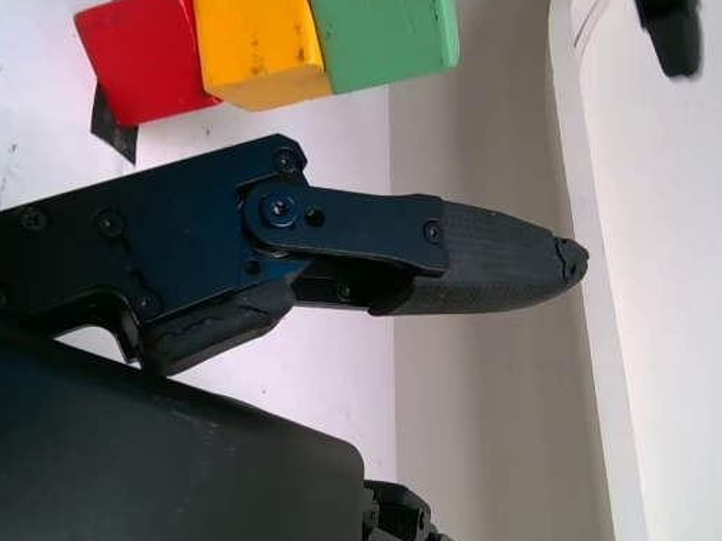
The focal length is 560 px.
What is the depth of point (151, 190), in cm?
8.3
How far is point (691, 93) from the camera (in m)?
0.641
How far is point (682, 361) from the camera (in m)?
0.577
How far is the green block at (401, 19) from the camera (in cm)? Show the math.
Physical size ≈ 4.9 cm
Edge pixels: (319, 29), (454, 14)
Size in pixels = sqrt((454 - 319)^2 + (29 - 14)^2) = 136 px
Depth = focal length * physical size / size in pixels = 560 * 4.9 / 136 = 20.2 cm
